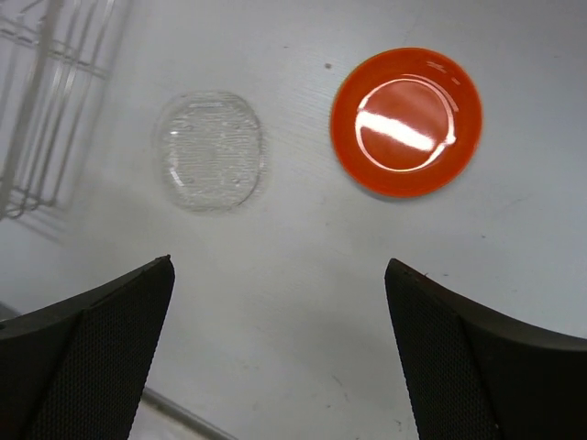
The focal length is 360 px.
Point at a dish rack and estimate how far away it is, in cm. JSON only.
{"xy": [58, 43], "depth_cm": 48.3}
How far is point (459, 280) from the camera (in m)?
0.396
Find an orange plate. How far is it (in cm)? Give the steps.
Location: (406, 118)
Endpoints: (372, 189), (439, 54)
Apparent span = sqrt((439 - 372)^2 + (189 - 54)^2) = 151 px
Real span: about 15.1 cm
Distance = focal length * real span / apparent span = 360 * 15.1 / 151 = 36.0 cm
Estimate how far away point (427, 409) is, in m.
0.101
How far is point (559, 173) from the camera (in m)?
0.365
